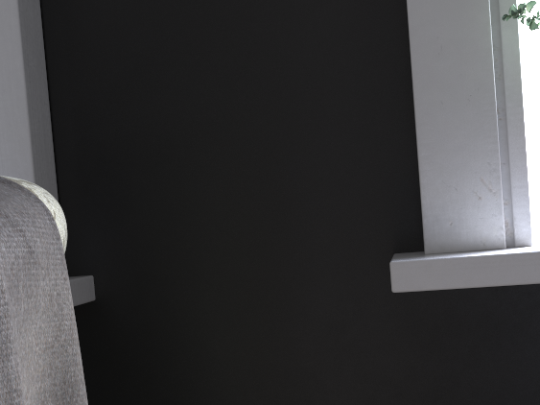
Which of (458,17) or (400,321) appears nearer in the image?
(458,17)

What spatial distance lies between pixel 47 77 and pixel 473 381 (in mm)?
1334

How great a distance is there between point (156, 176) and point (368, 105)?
0.57 meters

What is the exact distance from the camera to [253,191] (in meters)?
2.15

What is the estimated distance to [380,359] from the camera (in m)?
2.09

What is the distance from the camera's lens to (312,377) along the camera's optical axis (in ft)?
6.96

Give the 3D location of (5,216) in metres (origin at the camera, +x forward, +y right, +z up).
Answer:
(1.09, -0.34, -0.02)

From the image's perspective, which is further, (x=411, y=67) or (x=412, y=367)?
(x=412, y=367)

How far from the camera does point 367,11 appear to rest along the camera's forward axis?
2.10m

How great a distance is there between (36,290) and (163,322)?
1.09 metres

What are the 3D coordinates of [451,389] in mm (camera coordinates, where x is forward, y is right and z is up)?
(2064, 444, -457)

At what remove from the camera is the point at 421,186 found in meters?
1.94

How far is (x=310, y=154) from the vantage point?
6.98 feet

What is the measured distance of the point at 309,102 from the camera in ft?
6.98

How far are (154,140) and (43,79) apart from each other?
1.09 ft

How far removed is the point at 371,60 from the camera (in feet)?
6.90

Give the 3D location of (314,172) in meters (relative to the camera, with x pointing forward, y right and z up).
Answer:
(2.12, 0.11, 0.07)

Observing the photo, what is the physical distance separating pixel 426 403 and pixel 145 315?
0.75 metres

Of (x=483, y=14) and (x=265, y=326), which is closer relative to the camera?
(x=483, y=14)

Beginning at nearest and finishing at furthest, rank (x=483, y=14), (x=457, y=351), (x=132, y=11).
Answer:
(x=483, y=14), (x=457, y=351), (x=132, y=11)

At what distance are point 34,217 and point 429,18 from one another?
1120 millimetres

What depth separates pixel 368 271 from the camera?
82.7 inches

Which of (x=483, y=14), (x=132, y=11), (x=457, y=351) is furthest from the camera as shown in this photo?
(x=132, y=11)
